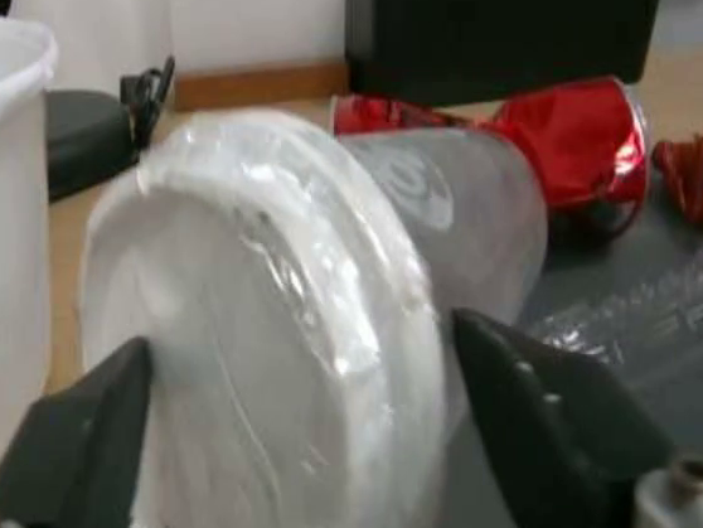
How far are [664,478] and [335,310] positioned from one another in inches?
1.78

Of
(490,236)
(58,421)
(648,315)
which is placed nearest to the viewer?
(58,421)

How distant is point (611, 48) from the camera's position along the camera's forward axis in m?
0.53

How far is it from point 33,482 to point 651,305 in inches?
8.53

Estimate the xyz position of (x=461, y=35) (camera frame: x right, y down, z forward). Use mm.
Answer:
(80, -127, 487)

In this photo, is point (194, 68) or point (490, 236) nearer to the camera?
point (490, 236)

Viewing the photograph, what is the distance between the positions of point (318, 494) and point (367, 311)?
0.02 meters

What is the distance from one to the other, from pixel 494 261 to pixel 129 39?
47.5 centimetres

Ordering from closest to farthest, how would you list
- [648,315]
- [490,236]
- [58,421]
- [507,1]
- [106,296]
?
[58,421] < [106,296] < [490,236] < [648,315] < [507,1]

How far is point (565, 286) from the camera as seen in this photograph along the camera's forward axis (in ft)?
0.86

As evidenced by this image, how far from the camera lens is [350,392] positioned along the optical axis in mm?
91

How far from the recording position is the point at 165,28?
0.53 meters

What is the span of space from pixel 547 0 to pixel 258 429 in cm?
46.1

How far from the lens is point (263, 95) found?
21.36 inches

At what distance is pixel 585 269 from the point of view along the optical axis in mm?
273

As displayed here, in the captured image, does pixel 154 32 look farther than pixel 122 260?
Yes

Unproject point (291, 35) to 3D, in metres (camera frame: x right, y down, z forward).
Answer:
(-0.054, -0.148, 0.541)

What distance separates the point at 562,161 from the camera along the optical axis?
27.3cm

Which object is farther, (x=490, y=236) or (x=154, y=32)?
(x=154, y=32)

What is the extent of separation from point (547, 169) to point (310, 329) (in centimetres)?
20.3

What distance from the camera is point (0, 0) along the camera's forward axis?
380mm

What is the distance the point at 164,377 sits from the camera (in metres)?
0.11

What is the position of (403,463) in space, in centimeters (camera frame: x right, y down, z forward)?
(0.8, 2.4, 9.8)
